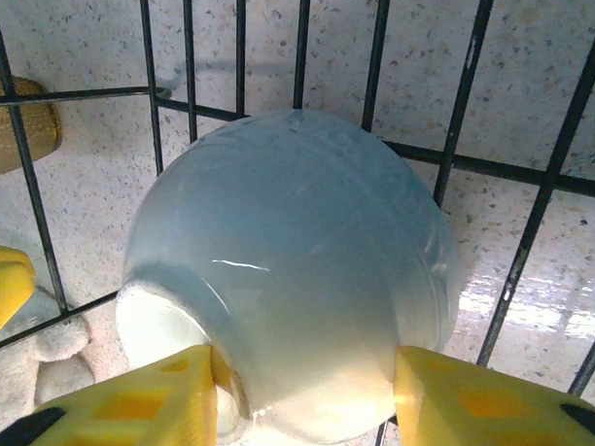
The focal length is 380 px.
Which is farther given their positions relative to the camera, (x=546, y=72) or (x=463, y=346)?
(x=463, y=346)

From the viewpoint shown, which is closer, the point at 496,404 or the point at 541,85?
the point at 496,404

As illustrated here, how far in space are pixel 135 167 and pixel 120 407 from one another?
0.607ft

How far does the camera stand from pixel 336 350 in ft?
0.27

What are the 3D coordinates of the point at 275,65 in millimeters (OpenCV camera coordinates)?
(-9, -64, 155)

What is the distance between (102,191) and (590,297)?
0.887ft

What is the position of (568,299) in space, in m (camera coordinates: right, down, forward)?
(0.090, 0.026, 0.123)

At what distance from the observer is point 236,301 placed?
0.08m

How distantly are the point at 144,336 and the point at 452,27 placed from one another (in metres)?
0.13

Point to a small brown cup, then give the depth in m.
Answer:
(40,127), 0.246 m

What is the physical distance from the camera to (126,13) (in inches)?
7.54

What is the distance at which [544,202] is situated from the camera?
0.12 meters

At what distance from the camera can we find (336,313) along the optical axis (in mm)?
83

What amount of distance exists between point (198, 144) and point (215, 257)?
0.126ft

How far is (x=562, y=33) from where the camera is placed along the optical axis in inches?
4.06

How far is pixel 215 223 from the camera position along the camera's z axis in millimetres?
86

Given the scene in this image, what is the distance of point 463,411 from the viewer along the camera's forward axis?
61 millimetres

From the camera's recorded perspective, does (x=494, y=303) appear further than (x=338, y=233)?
Yes
